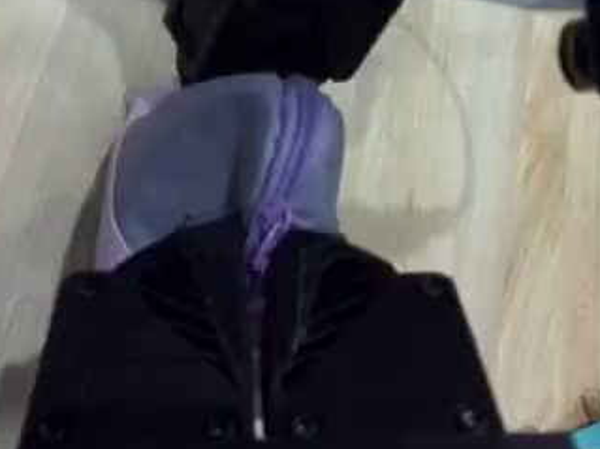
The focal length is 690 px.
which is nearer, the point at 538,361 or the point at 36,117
It looks like the point at 36,117 is nearer.
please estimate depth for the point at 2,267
Looks like 328 mm.
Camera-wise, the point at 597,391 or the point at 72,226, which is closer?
The point at 72,226, it seems.
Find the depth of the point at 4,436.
It's about 316 mm away.
